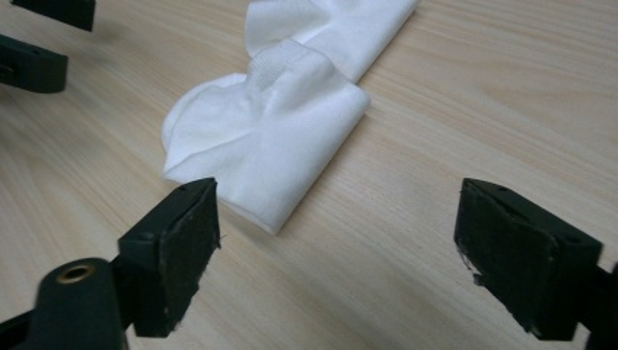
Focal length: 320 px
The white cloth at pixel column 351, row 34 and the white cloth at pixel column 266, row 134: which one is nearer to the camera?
The white cloth at pixel column 266, row 134.
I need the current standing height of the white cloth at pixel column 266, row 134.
3.1 cm.
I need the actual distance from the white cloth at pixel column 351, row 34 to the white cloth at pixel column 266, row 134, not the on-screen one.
8.3 cm.
